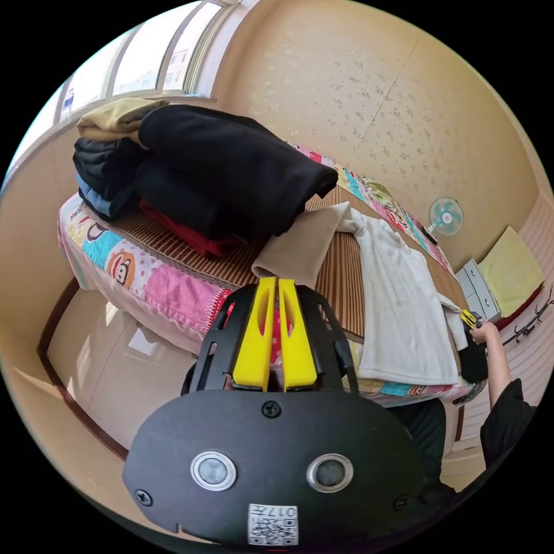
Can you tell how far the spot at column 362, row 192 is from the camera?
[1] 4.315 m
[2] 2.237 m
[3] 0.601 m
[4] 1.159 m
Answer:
[4] 1.159 m
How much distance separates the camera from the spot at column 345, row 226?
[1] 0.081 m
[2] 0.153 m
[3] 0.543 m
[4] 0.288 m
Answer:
[3] 0.543 m
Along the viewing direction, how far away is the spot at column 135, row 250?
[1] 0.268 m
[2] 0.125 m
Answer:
[1] 0.268 m
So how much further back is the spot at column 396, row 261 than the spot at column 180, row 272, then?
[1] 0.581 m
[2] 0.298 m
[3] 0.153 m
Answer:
[2] 0.298 m
